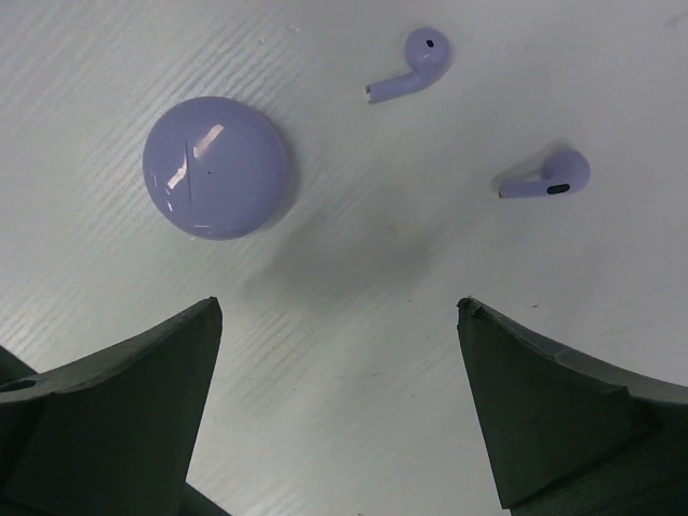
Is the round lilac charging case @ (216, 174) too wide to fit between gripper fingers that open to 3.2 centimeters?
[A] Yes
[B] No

A

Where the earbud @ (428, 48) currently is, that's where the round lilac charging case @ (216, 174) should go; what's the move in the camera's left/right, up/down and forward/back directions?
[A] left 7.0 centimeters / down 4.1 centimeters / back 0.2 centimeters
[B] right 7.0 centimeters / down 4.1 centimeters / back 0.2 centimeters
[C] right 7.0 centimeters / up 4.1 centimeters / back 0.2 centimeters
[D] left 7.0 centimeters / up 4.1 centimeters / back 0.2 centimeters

C

